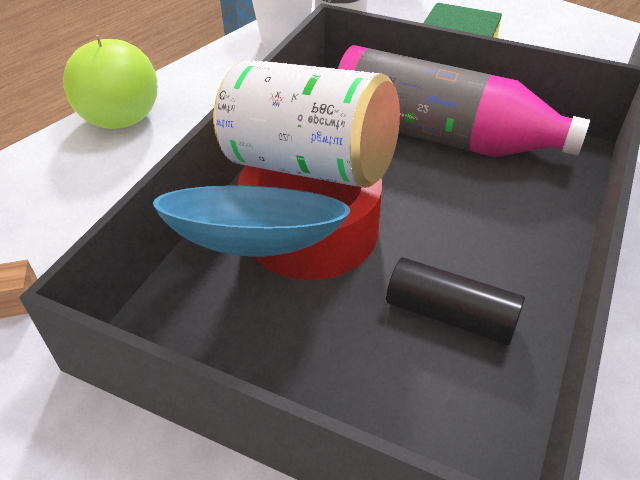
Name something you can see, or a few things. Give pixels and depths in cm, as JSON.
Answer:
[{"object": "bottle", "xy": [469, 106], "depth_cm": 50.5}, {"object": "can", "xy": [308, 121], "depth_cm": 38.6}]

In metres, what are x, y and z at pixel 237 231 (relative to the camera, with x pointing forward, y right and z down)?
(0.325, -0.043, -0.004)

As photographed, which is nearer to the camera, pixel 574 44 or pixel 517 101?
pixel 517 101

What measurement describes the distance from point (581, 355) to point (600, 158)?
0.26 metres

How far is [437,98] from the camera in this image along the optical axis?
20.21 inches

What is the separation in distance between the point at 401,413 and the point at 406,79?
0.28 meters

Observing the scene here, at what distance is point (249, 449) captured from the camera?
0.35 meters

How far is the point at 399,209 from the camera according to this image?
0.50 m

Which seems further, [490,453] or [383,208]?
[383,208]

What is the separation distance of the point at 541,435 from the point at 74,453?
27.3cm

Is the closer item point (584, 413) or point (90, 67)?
point (584, 413)

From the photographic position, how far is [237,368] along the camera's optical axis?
0.40m

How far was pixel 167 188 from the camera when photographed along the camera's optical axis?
0.44m

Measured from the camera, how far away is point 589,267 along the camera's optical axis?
17.32 inches

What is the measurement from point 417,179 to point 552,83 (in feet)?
0.50

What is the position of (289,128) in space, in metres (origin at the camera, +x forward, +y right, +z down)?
(0.393, -0.019, -0.071)

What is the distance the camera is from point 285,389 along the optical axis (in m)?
0.39

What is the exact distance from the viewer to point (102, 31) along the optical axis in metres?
2.16
